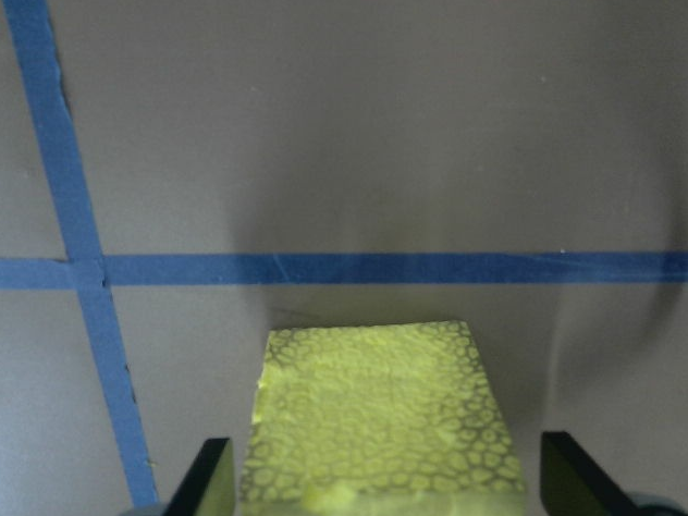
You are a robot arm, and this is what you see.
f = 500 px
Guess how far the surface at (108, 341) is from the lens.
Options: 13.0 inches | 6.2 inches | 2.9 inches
6.2 inches
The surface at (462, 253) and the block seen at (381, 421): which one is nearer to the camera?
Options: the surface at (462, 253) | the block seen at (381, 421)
the block seen at (381, 421)
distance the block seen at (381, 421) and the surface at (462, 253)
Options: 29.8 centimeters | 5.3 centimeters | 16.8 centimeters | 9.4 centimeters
5.3 centimeters
